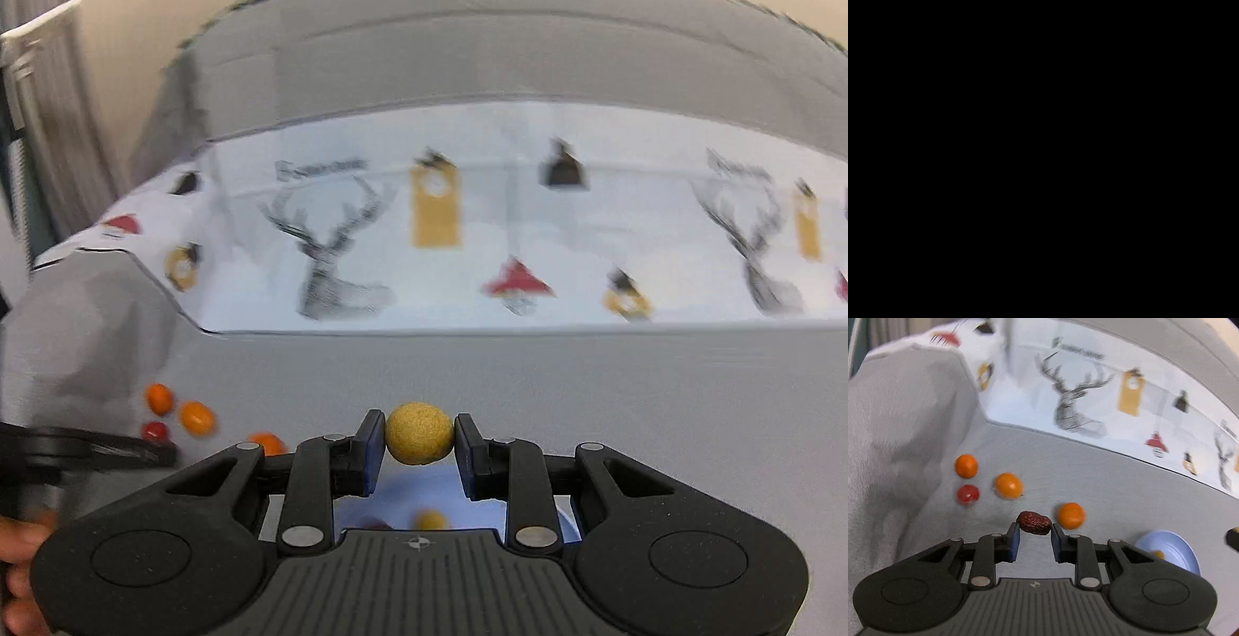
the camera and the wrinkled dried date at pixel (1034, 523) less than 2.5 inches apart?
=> no
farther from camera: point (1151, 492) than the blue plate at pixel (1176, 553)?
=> yes
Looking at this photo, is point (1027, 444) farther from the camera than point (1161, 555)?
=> yes
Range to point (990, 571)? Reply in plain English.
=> Somewhere near 2.6 inches.
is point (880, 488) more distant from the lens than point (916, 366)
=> no
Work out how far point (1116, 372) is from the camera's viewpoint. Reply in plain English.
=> Close to 15.4 inches.
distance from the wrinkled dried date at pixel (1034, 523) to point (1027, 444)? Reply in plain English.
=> approx 8.6 inches
